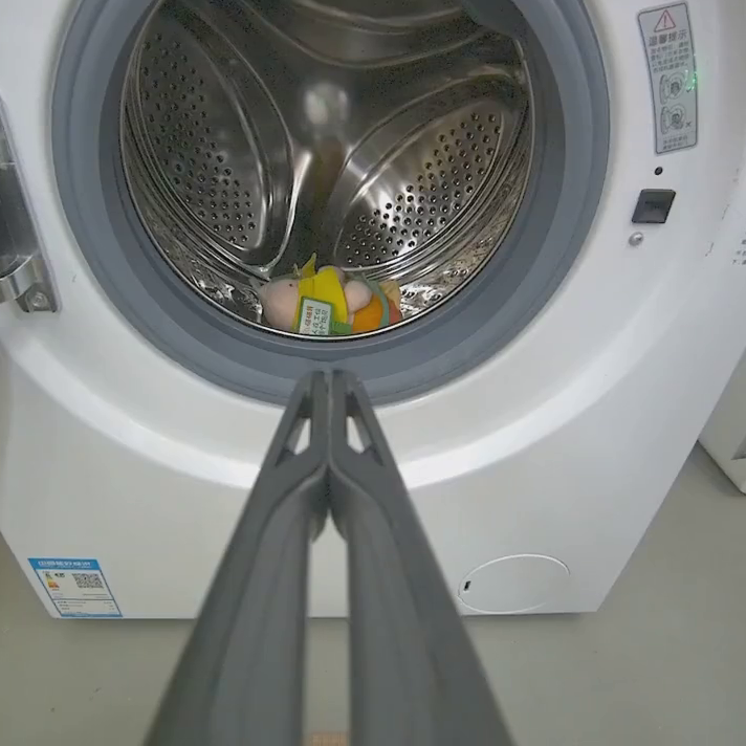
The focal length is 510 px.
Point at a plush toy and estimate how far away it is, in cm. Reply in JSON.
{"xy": [319, 302], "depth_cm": 53.9}
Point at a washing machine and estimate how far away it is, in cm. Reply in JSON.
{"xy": [48, 166], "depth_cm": 30.9}
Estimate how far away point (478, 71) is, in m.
0.605
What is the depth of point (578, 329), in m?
0.379
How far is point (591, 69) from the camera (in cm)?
27.9
